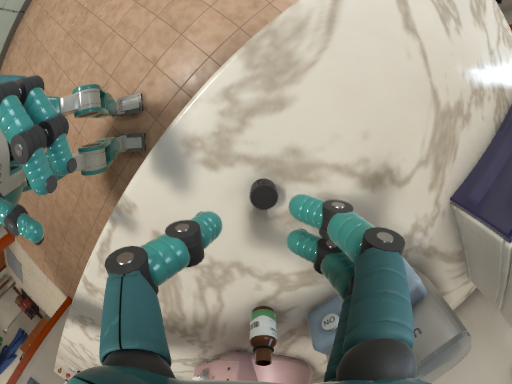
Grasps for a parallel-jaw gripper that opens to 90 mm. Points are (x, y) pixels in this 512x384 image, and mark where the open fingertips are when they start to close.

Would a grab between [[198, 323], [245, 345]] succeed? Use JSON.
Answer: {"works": false, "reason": "misses"}

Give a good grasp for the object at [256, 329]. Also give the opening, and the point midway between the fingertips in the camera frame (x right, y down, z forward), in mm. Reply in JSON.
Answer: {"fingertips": [[239, 336], [287, 336]], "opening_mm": 51, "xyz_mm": [8, 152, 192]}

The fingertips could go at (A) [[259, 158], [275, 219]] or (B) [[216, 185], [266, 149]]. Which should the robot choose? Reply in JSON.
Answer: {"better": "A", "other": "misses"}

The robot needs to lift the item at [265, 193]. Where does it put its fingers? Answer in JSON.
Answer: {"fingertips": [[236, 192], [290, 190]]}

